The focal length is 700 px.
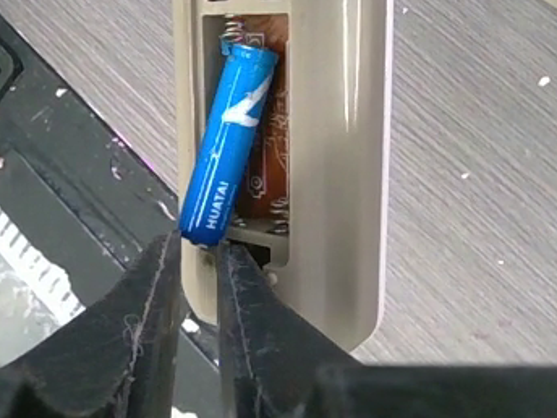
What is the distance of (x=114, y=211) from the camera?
456 mm

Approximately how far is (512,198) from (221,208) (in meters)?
0.27

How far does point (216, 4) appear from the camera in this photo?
5.63 inches

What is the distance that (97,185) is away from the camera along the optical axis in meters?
0.46

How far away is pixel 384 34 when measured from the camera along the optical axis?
5.21 inches

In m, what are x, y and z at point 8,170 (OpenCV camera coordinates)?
(-0.189, -0.027, 0.473)

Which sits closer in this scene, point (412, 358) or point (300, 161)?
point (300, 161)

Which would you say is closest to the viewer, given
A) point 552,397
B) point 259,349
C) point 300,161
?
point 552,397

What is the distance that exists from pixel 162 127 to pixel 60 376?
0.37m

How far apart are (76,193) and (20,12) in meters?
0.13

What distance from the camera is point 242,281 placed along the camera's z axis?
0.378 ft

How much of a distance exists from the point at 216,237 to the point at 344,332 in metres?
0.03

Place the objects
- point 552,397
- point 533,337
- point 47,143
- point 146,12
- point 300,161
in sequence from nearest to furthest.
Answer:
1. point 552,397
2. point 300,161
3. point 533,337
4. point 146,12
5. point 47,143

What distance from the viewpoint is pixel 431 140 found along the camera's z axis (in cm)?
39.0

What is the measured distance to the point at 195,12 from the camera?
145 mm

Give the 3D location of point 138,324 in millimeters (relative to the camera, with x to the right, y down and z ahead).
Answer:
(-19, 16, 94)

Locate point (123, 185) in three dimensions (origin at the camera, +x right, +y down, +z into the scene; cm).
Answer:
(-10.2, -1.5, 45.1)

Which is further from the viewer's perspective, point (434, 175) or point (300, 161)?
point (434, 175)

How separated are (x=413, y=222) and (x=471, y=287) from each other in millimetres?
46

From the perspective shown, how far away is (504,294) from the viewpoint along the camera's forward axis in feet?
1.28

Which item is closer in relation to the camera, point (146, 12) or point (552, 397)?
point (552, 397)

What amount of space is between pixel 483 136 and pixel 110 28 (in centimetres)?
23.7

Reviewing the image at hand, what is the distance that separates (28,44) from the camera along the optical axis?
0.46 metres
